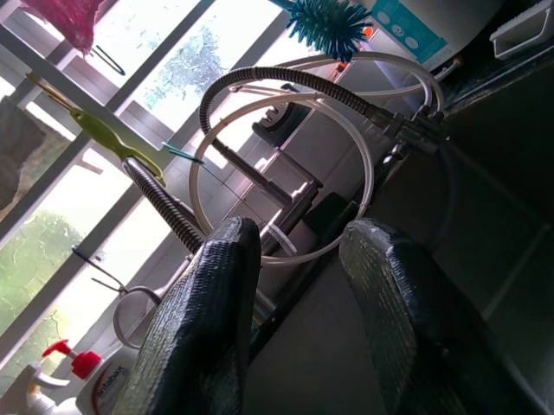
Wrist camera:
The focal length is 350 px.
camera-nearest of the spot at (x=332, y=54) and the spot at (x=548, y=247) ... the spot at (x=332, y=54)
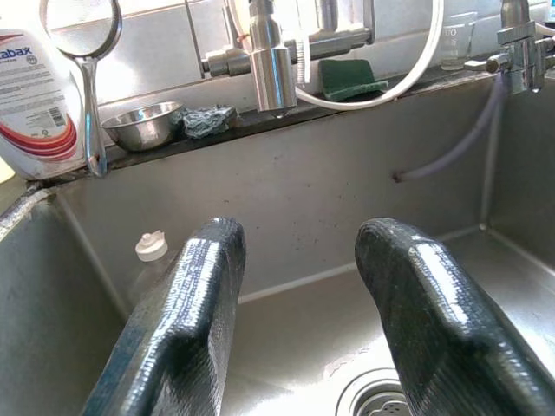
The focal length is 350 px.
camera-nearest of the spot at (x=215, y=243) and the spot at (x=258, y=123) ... the spot at (x=215, y=243)
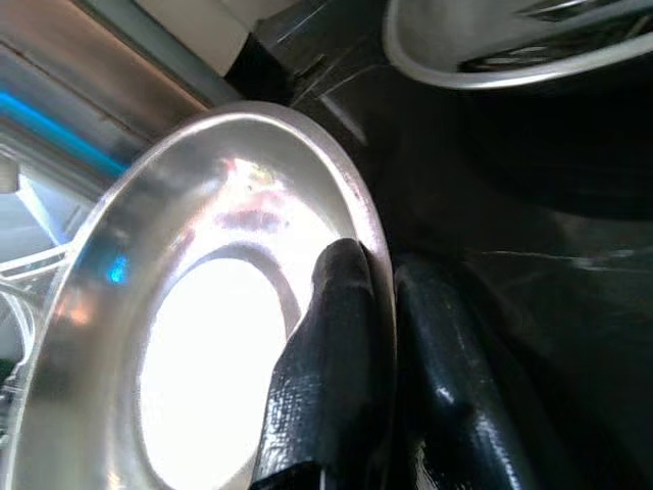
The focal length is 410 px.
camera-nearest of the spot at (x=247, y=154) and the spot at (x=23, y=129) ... the spot at (x=247, y=154)
